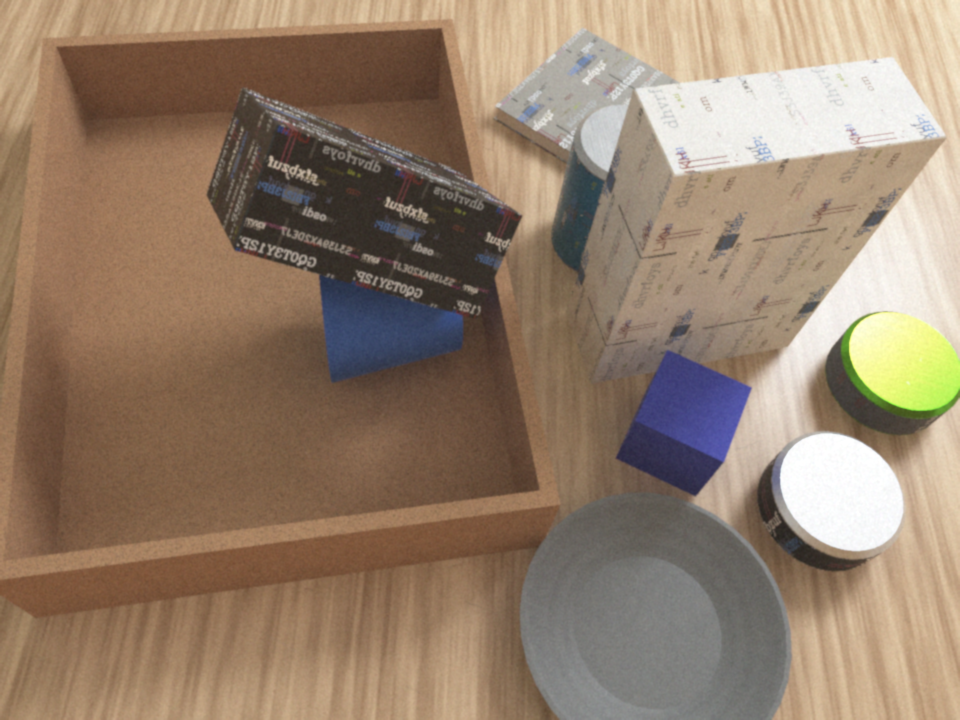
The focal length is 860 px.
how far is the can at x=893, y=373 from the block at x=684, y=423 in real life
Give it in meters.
Somewhere around 0.168 m.
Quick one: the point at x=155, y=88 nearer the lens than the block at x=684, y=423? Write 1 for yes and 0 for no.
0
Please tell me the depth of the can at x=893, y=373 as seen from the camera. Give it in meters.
Estimated at 0.587 m.
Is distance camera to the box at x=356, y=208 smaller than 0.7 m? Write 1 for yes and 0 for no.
1
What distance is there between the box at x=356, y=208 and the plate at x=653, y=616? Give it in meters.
It's about 0.298 m.
